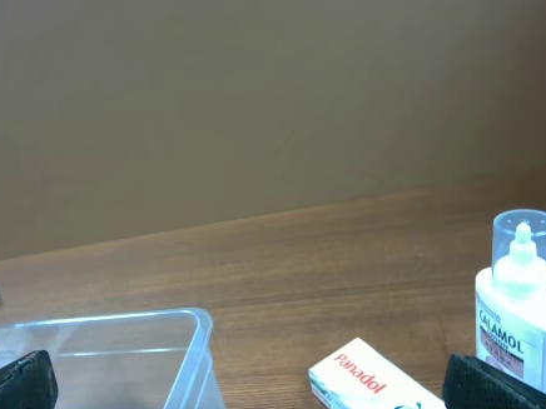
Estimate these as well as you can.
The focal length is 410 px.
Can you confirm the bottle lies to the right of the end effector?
Yes
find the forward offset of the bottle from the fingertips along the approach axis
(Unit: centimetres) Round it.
10 centimetres
